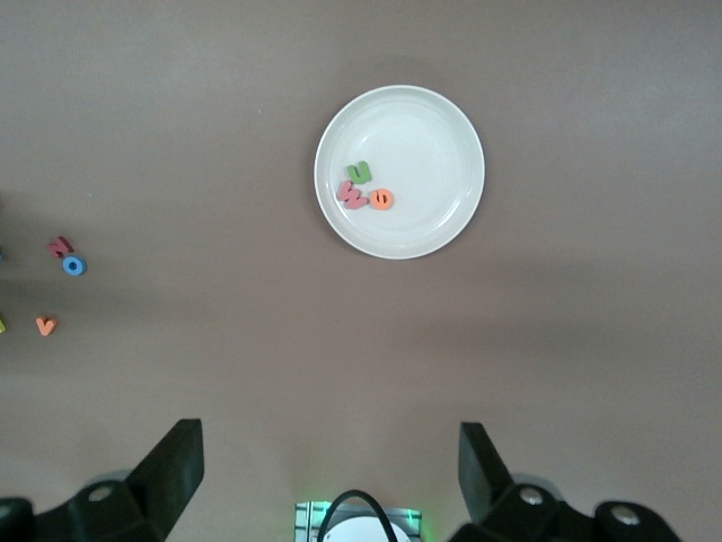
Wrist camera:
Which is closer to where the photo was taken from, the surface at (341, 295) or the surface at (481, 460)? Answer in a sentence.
The surface at (481, 460) sits closer.
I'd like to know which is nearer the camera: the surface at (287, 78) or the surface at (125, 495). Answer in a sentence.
The surface at (125, 495) is in front.
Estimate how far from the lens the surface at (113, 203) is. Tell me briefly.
Around 546 mm.
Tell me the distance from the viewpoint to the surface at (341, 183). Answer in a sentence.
I'd estimate 531 mm.
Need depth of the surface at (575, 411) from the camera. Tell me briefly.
Estimated at 621 mm.
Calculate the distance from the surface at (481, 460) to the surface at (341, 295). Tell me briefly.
Estimated: 460 mm.
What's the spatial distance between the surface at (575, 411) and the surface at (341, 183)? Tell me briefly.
Close to 461 mm.
